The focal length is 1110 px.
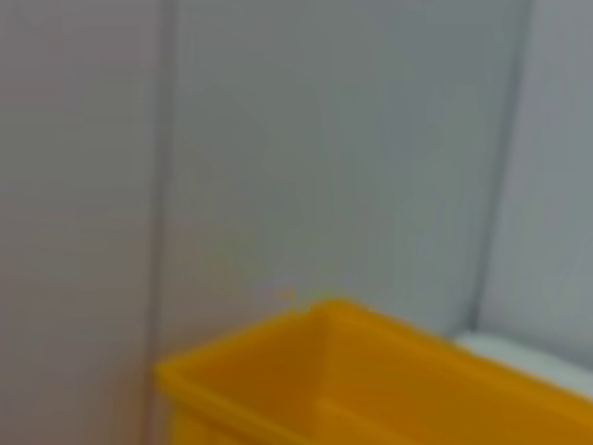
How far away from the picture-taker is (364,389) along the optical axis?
0.586m

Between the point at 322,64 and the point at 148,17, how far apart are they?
0.495 feet

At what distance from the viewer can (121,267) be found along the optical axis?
0.504 m

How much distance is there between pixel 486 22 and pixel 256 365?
0.346 m

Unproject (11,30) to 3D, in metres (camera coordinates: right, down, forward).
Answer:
(-0.106, -0.071, 0.417)

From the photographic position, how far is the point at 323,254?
2.180 feet

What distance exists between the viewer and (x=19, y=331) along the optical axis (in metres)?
0.462

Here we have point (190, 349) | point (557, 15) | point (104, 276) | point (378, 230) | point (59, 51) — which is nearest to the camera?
point (59, 51)

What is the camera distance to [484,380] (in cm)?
54.5

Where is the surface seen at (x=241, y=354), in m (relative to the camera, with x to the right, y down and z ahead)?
(-0.026, 0.064, 0.533)

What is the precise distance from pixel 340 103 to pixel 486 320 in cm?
34.7

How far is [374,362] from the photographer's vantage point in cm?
58.0

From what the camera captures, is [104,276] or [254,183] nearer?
[104,276]

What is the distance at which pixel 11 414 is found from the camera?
0.472 meters

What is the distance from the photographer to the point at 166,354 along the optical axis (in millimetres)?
552

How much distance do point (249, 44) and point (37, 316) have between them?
170 millimetres

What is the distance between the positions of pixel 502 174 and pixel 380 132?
22.1cm

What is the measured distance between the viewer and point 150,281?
20.67 inches

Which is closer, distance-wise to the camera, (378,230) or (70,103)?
(70,103)

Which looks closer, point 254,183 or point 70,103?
point 70,103

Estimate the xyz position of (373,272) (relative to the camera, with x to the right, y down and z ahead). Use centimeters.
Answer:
(5.0, 3.3, 73.0)

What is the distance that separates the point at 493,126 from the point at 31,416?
18.60 inches

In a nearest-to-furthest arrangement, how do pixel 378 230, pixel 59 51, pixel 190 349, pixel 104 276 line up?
1. pixel 59 51
2. pixel 104 276
3. pixel 190 349
4. pixel 378 230
